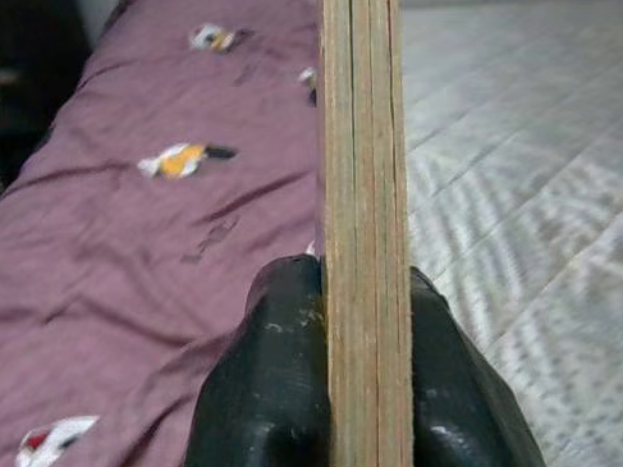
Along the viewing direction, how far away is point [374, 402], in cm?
About 6.1 cm.
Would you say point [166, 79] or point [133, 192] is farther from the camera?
Point [166, 79], I'd say.
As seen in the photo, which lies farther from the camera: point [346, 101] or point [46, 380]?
Point [46, 380], I'd say.
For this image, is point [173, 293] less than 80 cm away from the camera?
Yep.
